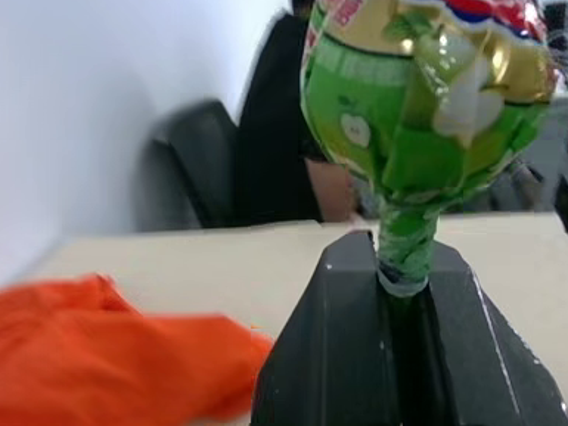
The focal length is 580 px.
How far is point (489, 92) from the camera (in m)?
0.07
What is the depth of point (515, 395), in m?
0.06
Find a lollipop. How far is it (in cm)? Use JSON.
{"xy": [428, 77], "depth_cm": 6.5}
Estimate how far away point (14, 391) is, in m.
0.48
